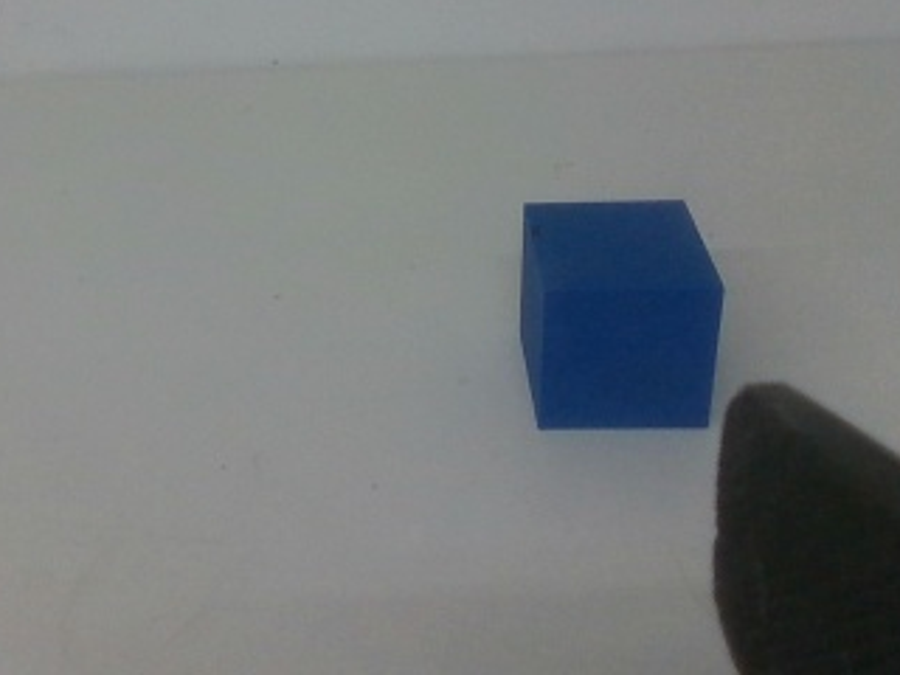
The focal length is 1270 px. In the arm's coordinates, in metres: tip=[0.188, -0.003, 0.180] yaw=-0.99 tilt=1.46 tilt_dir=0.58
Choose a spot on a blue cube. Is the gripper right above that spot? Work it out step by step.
Blue cube: at (622, 293)
Where the gripper would land: below the image
Offset right in the image ≈ 0.083 m
Offset up in the image ≈ 0.214 m
Image right, in the arm's axes = (cos(yaw), sin(yaw)) = (cos(-0.99), sin(-0.99)) = (0.549, -0.836)
Image up, in the arm's axes = (-sin(yaw), cos(yaw)) = (0.836, 0.549)
Move = offset right * image right + offset up * image up = 0.083 * (0.549, -0.836) + 0.214 * (0.836, 0.549) = (0.224, 0.048) m
Goal = tip + move = (0.188, -0.003) + (0.224, 0.048) = (0.412, 0.045) m
Distance to move = sqrt(0.224^2 + 0.048^2) = 0.229 m
Lined up (within 0.02 m)? 0.229 >= 0.02, so no
